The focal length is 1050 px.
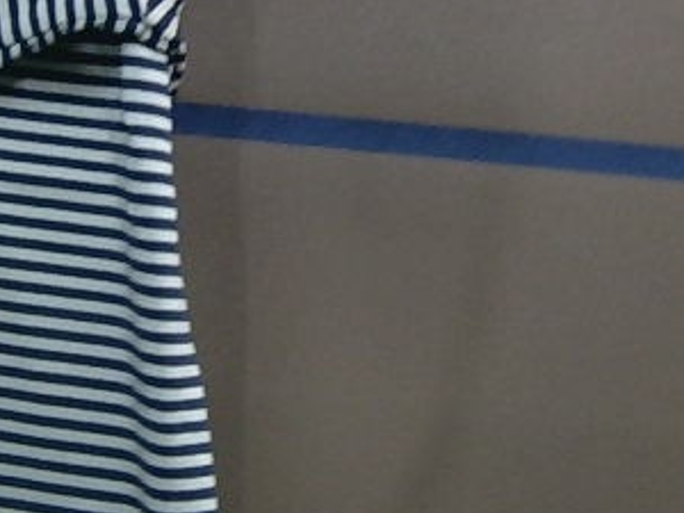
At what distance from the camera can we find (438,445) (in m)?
0.310

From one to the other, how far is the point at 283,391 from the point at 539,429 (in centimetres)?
7.5

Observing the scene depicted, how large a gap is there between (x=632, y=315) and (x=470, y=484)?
0.222 ft

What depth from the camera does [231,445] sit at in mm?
307

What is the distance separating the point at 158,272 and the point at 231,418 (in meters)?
0.050

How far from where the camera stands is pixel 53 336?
0.294m

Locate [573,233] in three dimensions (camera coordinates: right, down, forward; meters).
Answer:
(0.067, -0.007, 0.312)

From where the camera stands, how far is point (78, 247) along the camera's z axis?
29.4 centimetres

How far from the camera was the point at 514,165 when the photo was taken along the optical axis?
0.312m

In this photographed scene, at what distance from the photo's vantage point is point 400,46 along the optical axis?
0.310 meters

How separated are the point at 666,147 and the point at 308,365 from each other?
0.122 metres

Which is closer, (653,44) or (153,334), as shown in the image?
(153,334)

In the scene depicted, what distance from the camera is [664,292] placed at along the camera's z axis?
314 millimetres

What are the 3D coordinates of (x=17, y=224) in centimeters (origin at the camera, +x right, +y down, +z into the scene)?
(-9.2, -0.9, 29.4)

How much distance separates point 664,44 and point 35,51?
182mm

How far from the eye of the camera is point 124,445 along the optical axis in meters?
0.292

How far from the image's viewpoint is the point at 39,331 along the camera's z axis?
0.293 m

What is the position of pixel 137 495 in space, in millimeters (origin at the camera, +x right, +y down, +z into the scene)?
(-57, 66, 291)

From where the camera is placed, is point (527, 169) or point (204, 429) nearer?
point (204, 429)
